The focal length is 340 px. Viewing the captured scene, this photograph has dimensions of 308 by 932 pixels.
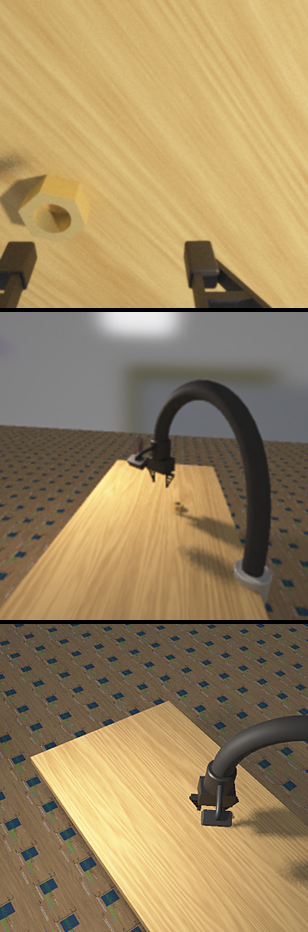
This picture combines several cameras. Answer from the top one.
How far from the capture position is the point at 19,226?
25.0cm

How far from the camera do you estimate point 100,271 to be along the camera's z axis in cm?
27.5

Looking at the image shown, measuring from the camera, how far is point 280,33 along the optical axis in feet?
0.614

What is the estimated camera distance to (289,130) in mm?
216

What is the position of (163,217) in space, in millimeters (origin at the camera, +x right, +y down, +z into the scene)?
(7, 46, 249)

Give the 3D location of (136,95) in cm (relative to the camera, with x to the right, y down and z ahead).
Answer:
(-1.0, -3.5, 20.2)

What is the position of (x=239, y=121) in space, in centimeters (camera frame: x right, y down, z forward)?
(5.3, -2.0, 21.2)

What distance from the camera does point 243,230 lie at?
25.7 centimetres

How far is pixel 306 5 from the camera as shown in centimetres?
18.0

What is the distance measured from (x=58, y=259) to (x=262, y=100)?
0.192 m

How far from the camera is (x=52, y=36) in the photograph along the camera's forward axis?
0.605 ft

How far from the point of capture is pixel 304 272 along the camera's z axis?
28.0 cm

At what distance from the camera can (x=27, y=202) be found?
8.53 inches
